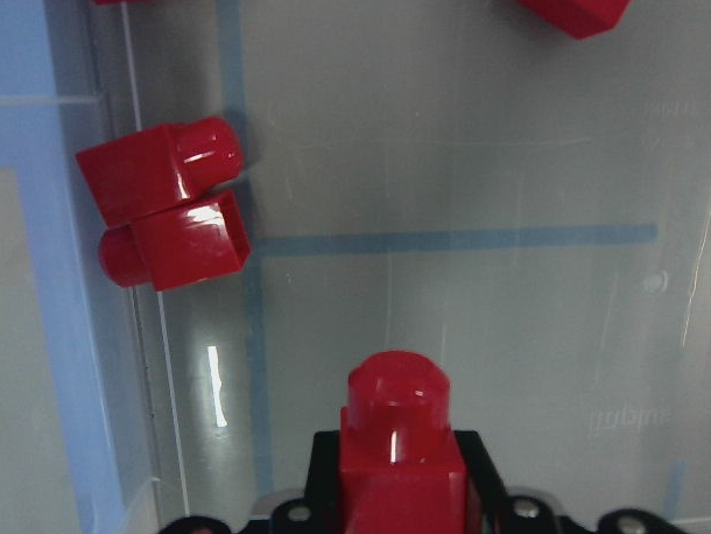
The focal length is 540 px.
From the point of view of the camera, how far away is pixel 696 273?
282 millimetres

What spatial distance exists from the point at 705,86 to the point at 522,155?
9.3 centimetres

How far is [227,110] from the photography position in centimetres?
24.1

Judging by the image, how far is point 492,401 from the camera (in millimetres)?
292

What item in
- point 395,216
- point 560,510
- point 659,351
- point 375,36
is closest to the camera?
point 560,510

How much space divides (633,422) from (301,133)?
241 millimetres

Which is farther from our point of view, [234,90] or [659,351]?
[659,351]

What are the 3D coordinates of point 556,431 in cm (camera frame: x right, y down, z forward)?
(11.2, 9.2, 30.1)

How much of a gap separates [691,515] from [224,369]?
0.292 metres

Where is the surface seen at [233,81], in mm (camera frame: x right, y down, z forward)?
(-54, -82, 238)

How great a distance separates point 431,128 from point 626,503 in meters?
0.248

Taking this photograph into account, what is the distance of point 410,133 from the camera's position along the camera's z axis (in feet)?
0.824

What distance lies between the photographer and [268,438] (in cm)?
28.6

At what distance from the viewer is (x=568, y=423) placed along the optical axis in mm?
300

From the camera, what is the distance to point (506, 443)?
11.80 inches

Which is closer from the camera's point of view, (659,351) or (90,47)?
(90,47)

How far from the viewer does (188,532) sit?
0.338ft

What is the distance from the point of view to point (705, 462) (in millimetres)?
315

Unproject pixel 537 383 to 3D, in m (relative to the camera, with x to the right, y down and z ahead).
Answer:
(0.098, 0.063, 0.291)

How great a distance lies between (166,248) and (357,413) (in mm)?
118

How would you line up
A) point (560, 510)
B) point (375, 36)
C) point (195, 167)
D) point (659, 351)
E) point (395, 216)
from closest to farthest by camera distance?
point (560, 510), point (195, 167), point (375, 36), point (395, 216), point (659, 351)

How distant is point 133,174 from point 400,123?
118 mm
